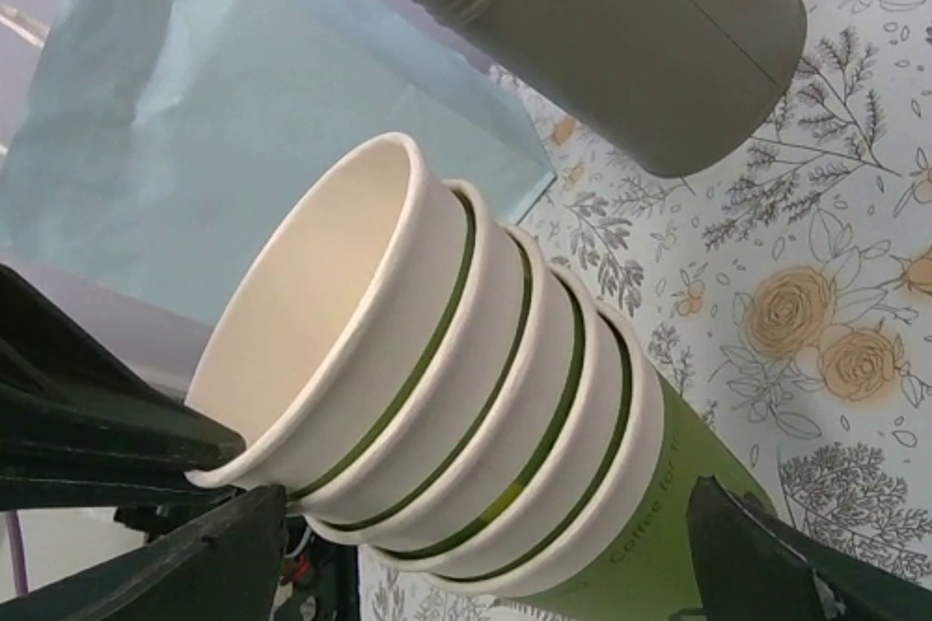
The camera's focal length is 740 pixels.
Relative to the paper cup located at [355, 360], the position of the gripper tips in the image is lower.
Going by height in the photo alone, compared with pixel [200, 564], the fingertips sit higher.
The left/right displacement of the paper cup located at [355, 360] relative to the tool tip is 2 centimetres to the left.
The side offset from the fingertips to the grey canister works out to 7 centimetres to the right.
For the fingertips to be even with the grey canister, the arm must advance 23 centimetres.
